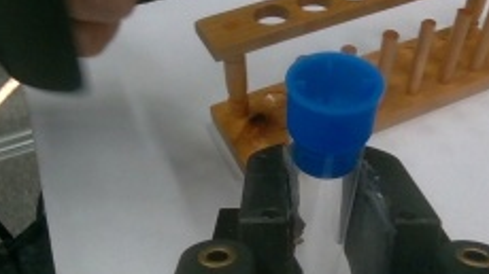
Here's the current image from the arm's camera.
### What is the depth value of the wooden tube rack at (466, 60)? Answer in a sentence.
The distance from the camera to the wooden tube rack at (466, 60) is 35.6 centimeters.

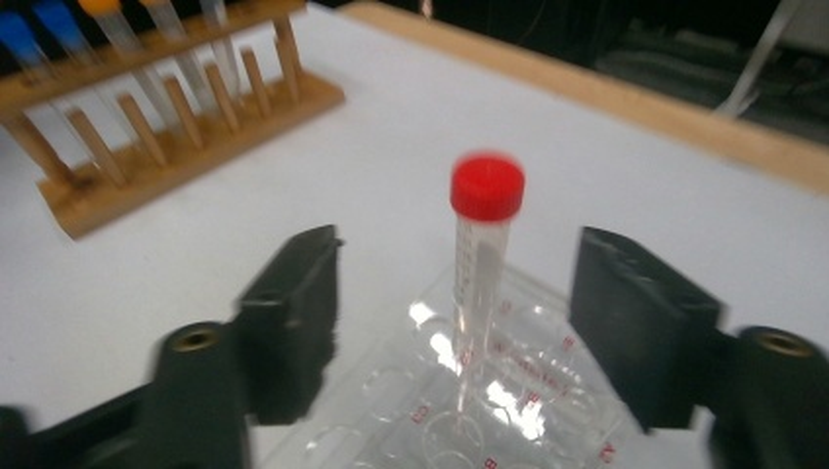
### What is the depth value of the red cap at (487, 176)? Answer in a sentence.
The distance from the camera to the red cap at (487, 176) is 11.8 centimeters.

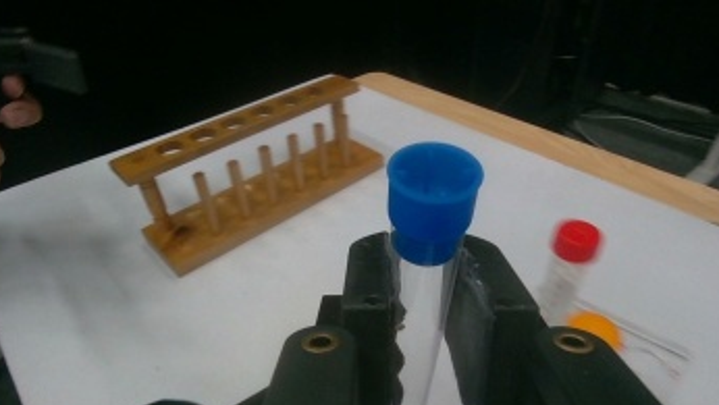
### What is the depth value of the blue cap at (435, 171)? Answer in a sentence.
The distance from the camera to the blue cap at (435, 171) is 6.5 centimeters.

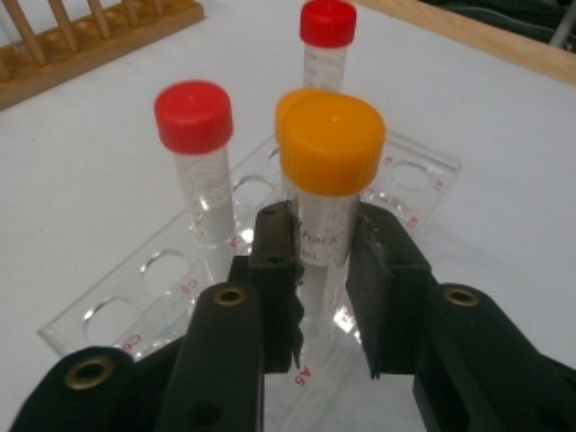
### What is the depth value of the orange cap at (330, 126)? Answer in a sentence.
The distance from the camera to the orange cap at (330, 126) is 6.4 centimeters.

